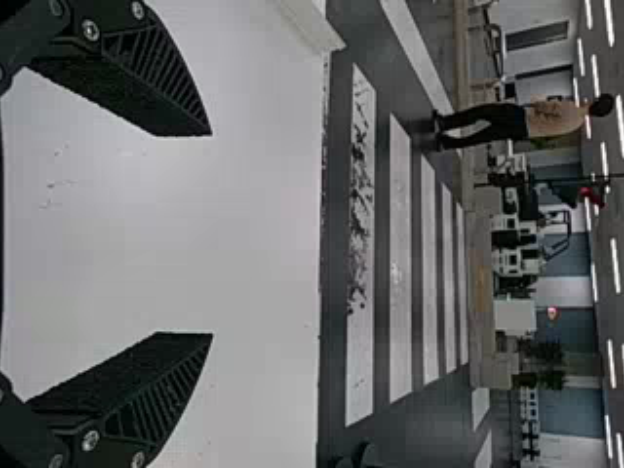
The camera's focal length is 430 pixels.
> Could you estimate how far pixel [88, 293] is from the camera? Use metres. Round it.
approximately 0.33 metres
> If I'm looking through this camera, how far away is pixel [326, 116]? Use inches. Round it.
approximately 94 inches
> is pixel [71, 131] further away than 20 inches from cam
no
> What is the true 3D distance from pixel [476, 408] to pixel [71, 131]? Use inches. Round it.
approximately 278 inches
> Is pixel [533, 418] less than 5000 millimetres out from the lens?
no
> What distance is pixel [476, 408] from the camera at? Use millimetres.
approximately 6236 millimetres
